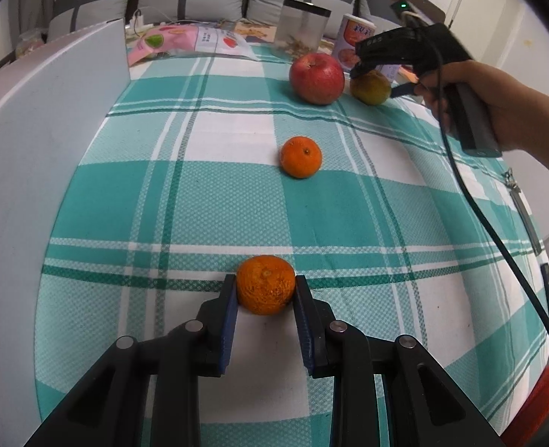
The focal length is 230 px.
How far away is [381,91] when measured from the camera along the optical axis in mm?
268

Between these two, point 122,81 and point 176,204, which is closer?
point 176,204

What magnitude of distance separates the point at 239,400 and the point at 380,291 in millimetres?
111

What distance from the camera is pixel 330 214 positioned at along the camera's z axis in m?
0.167

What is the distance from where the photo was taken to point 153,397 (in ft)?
0.277

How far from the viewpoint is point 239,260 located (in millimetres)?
136

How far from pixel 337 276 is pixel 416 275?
7.3cm

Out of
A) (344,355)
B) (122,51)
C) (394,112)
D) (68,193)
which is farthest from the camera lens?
(394,112)

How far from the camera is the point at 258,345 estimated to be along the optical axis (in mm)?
111

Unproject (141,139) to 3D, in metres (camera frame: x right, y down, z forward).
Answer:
(-0.118, -0.076, 0.173)

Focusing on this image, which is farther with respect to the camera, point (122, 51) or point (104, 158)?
point (122, 51)

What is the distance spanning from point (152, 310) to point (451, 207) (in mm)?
300

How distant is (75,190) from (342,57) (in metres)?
0.454

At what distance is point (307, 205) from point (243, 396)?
0.428 feet

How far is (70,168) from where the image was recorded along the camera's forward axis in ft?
0.441

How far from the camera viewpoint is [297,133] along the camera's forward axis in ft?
0.695

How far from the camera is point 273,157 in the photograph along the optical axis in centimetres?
18.7

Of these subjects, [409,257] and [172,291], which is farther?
[409,257]

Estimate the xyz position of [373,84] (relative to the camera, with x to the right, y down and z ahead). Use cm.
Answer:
(14.2, -19.3, 26.3)

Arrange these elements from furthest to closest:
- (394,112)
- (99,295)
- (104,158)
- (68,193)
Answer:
(394,112) → (104,158) → (68,193) → (99,295)

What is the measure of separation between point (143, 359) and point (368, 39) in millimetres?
331

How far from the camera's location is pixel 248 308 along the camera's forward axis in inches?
4.40

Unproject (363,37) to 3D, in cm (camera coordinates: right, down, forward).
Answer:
(16.5, -33.2, 29.6)
